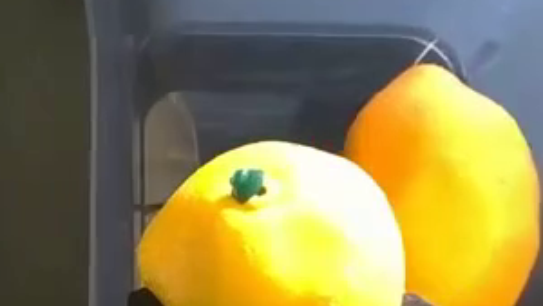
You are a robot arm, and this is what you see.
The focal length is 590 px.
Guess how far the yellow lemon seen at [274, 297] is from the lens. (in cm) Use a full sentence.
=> In camera coordinates, the yellow lemon seen at [274, 297] has a depth of 8.7 cm.
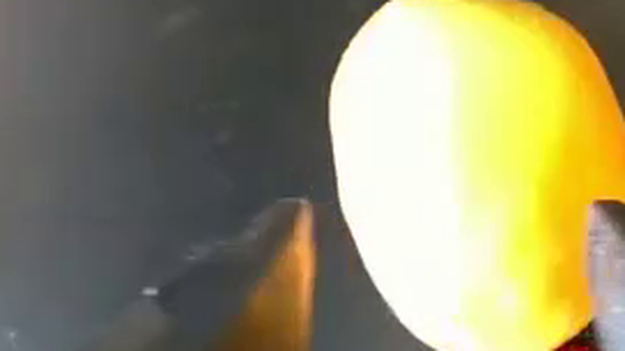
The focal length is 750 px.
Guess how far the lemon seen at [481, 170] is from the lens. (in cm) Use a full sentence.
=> In camera coordinates, the lemon seen at [481, 170] has a depth of 11.4 cm.
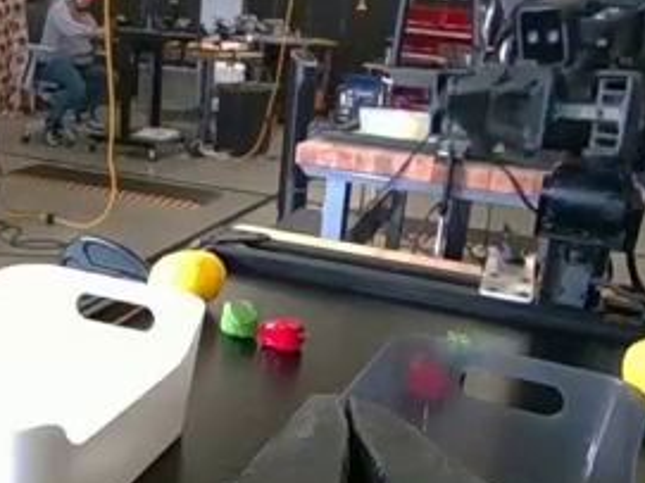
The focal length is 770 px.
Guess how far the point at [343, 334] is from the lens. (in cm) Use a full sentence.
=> In camera coordinates, the point at [343, 334] has a depth of 65.7 cm.
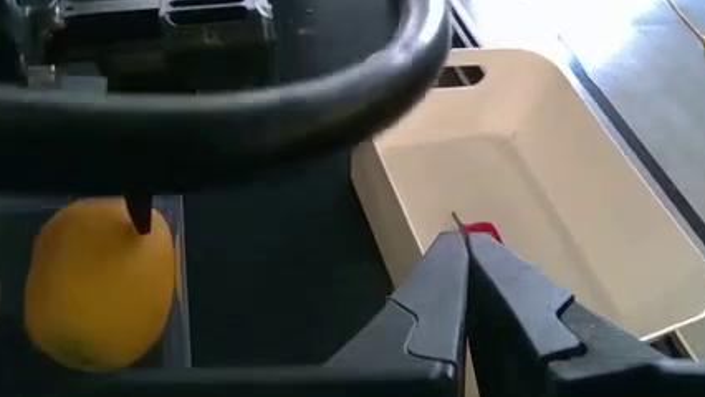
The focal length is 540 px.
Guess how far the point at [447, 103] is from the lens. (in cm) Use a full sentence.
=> In camera coordinates, the point at [447, 103] has a depth of 35.3 cm.
